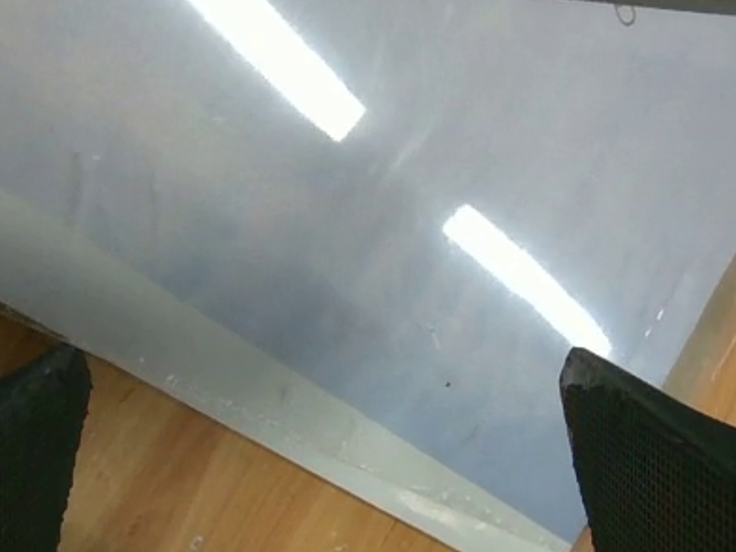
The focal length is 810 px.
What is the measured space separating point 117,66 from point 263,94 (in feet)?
0.096

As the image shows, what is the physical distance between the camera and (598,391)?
0.128 m

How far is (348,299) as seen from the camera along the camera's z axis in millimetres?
178

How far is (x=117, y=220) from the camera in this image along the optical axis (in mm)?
143

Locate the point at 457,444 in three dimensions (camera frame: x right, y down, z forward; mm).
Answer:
(22, 43, 210)

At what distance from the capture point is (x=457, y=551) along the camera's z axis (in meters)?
0.223

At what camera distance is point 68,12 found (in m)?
0.130

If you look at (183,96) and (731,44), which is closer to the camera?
(183,96)

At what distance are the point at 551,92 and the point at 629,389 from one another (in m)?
0.101

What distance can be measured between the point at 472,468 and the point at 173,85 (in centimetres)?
12.7

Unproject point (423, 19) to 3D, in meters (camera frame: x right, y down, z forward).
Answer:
(0.012, -0.055, 0.173)

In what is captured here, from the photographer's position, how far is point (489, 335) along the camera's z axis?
0.680 feet

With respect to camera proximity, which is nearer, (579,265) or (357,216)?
(357,216)

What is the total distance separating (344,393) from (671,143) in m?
0.122

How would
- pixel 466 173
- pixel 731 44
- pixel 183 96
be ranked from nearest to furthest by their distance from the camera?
1. pixel 183 96
2. pixel 466 173
3. pixel 731 44

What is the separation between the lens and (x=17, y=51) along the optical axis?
0.416 ft

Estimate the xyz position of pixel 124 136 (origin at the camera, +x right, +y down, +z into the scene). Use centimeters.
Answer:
(-4.3, -2.5, 14.1)

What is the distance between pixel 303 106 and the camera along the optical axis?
160 mm

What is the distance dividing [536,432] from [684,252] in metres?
0.073

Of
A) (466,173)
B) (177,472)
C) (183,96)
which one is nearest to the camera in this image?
(183,96)

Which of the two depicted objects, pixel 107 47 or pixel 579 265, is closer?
pixel 107 47

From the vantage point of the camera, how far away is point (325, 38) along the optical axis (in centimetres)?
16.0

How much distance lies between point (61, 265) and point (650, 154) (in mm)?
163
